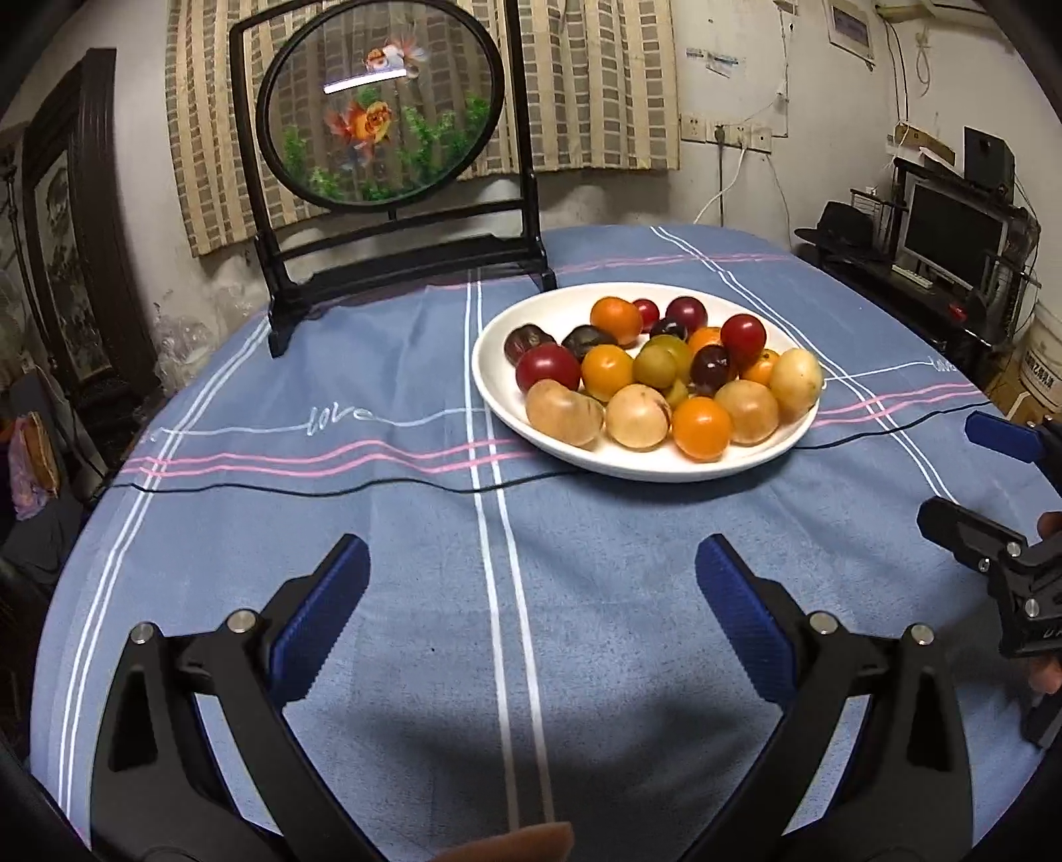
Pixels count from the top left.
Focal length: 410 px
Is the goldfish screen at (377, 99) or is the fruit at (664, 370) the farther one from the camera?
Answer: The goldfish screen
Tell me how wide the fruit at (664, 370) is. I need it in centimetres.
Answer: 2.8 cm
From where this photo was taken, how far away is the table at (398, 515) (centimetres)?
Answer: 21.9 cm
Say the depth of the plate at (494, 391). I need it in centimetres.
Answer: 26.5 cm
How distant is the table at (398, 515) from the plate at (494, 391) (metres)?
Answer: 0.100 m
